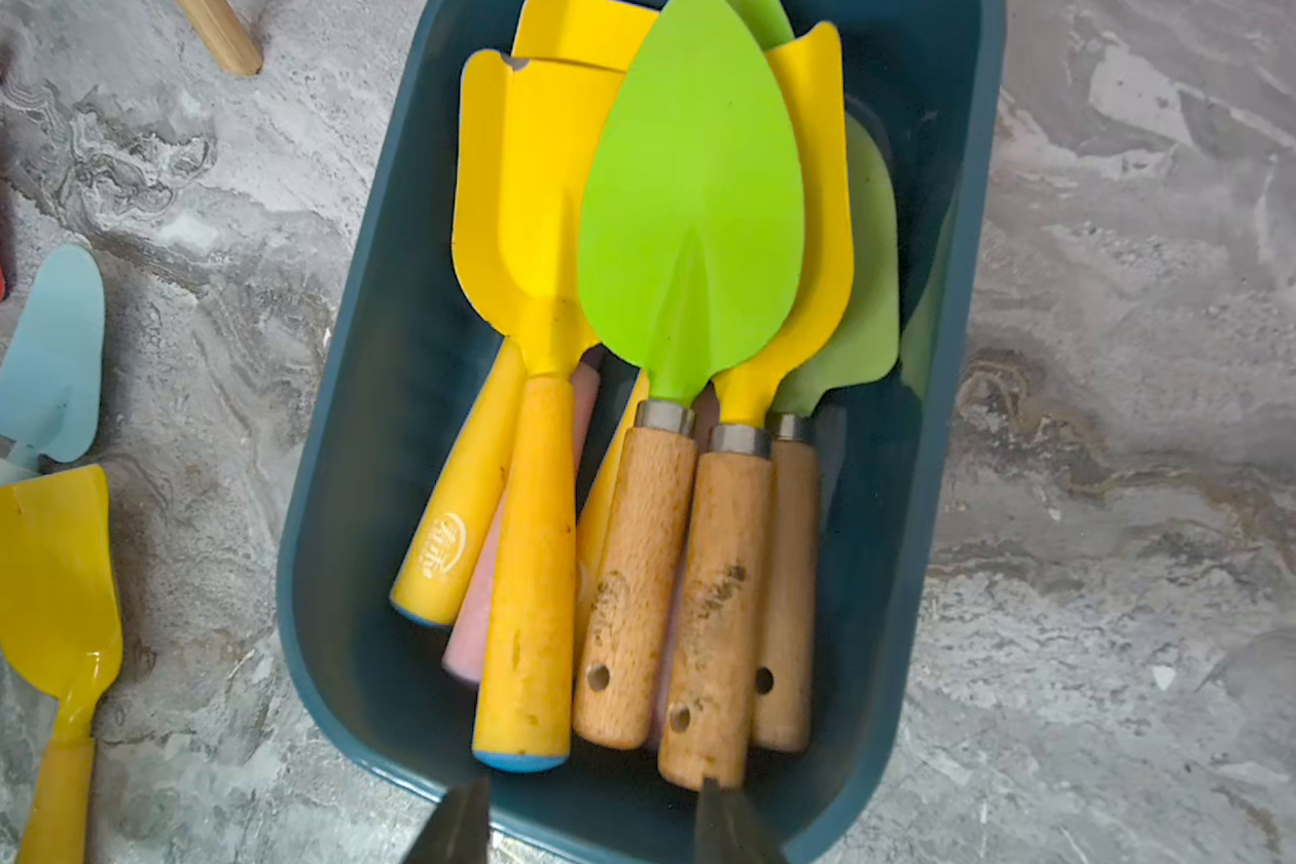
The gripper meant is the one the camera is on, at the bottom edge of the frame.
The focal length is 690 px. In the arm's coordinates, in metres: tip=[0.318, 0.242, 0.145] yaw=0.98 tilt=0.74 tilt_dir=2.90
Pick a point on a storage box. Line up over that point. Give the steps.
Storage box: at (336, 657)
Where the gripper would land: (697, 728)
Gap right in the image ≈ -0.102 m
Gap up in the image ≈ 0.012 m
Image right, in the arm's axes = (cos(yaw), sin(yaw)) = (cos(0.98), sin(0.98)) = (0.557, 0.830)
Image up, in the arm's axes = (-sin(yaw), cos(yaw)) = (-0.830, 0.557)
Move = gap right × image right + gap up × image up = -0.102 × (0.557, 0.830) + 0.012 × (-0.830, 0.557) = (-0.067, -0.078) m
Target = tip + move = (0.318, 0.242) + (-0.067, -0.078) = (0.251, 0.164) m
Distance to move = √((-0.067)² + (-0.078)²) = 0.103 m
Lined up already (within 0.02 m)? 0.103 ≥ 0.02, so no
